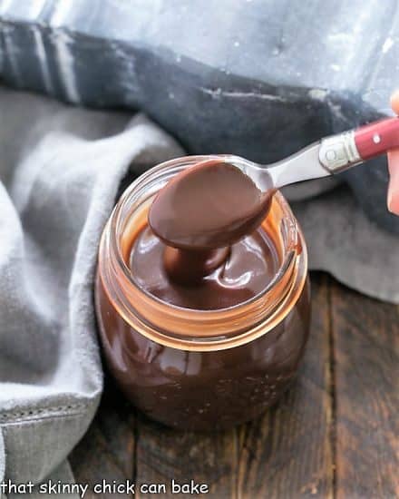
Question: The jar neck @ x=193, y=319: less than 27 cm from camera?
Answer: No

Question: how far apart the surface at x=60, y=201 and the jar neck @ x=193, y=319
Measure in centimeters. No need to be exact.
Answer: About 12 cm

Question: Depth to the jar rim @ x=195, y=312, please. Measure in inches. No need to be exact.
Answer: About 17 in

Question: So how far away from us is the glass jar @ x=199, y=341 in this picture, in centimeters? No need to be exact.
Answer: About 45 cm

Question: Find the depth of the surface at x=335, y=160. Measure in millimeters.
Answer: About 427 mm

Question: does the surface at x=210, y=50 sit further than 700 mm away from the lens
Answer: No

